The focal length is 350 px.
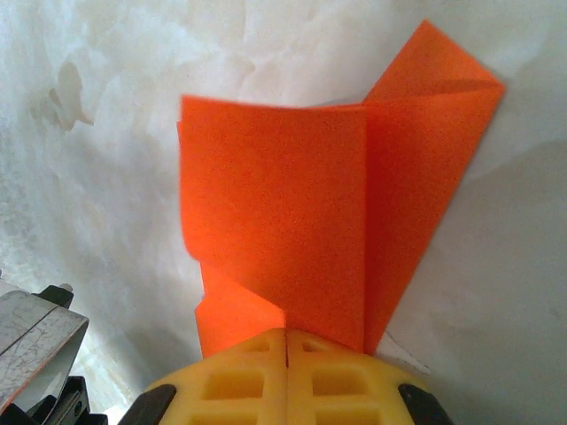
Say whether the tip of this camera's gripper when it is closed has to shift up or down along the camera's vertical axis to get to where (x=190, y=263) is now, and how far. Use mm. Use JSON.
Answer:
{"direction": "up", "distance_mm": 19}

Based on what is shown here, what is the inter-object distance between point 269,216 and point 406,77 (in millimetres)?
40

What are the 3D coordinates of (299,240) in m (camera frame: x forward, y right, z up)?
(0.077, 0.004, -0.005)

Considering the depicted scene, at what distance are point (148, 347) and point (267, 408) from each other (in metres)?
0.123

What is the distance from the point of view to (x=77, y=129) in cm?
15.4

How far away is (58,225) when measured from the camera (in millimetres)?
206

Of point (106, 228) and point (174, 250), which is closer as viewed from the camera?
point (174, 250)

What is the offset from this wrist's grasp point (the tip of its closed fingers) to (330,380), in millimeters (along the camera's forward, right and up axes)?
(-21, 9, 1)

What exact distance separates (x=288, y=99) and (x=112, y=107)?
3.30 inches

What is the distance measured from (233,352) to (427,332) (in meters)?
0.041

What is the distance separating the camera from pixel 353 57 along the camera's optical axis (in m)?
0.063

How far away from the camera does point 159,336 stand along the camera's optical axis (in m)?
0.149

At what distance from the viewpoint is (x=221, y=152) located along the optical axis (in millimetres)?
85

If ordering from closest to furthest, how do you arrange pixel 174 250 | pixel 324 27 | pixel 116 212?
pixel 324 27, pixel 174 250, pixel 116 212

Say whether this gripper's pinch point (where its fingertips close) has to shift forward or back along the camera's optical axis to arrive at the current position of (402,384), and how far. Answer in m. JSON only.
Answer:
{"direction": "back", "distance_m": 0.030}

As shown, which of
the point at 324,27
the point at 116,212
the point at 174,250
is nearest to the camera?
the point at 324,27

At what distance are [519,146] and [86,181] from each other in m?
0.168

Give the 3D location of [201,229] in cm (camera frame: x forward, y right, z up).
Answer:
(10.1, -2.4, -0.4)

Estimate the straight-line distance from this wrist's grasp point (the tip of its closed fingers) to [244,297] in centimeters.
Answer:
1.8

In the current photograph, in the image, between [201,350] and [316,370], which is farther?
[201,350]

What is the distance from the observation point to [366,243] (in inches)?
2.65

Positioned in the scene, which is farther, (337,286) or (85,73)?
(85,73)

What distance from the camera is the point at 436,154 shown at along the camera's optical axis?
0.056 metres

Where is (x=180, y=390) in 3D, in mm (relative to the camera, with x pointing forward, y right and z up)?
(62, -19, -31)

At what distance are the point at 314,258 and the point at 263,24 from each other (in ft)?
0.169

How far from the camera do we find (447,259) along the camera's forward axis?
61mm

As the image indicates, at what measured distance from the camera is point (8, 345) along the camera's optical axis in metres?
0.083
